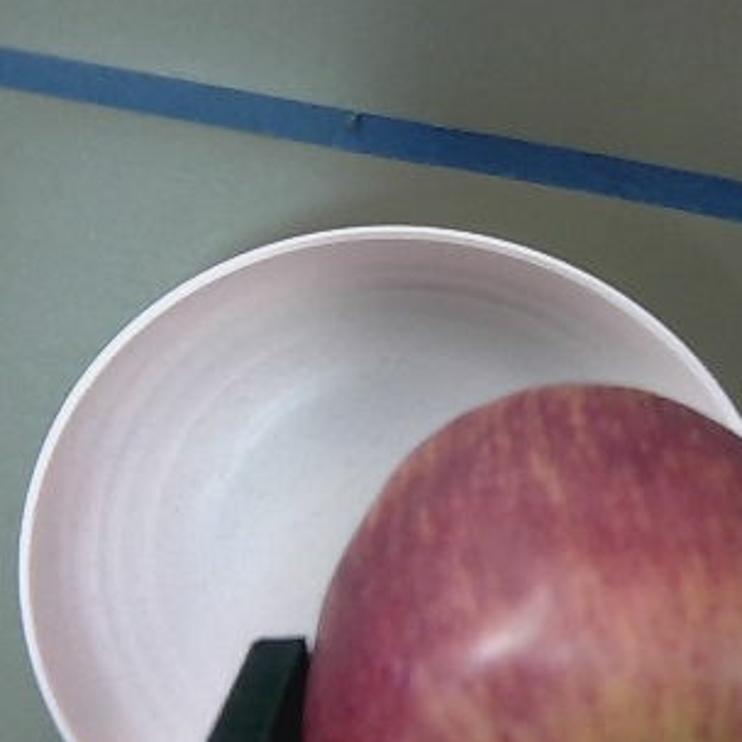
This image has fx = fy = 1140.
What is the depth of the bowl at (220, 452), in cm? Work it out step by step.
Physical size ≈ 17.0 cm
Edges: (23, 618), (598, 281)
Size in pixels = √((598 − 23)² + (618 − 281)²) = 666 px
Distance = focal length × physical size / size in pixels = 1140 × 17.0 / 666 = 29.1 cm
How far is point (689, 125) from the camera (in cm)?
28.4
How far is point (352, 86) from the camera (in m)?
0.28
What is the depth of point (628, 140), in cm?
28.5
